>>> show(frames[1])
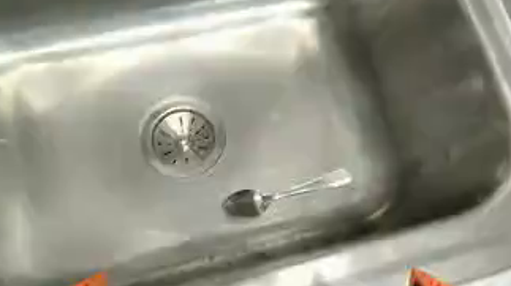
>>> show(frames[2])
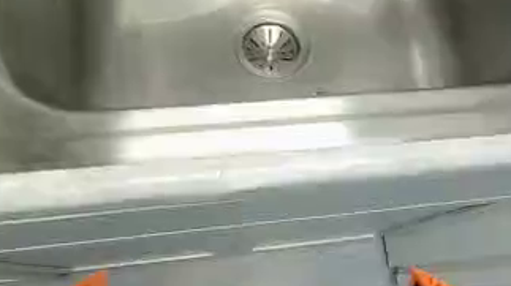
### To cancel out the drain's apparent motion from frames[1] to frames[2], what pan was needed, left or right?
Right.

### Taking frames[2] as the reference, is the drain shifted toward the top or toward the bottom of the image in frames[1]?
Toward the bottom.

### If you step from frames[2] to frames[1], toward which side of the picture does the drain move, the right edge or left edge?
Left edge.

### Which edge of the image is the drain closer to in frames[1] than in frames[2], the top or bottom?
Bottom.

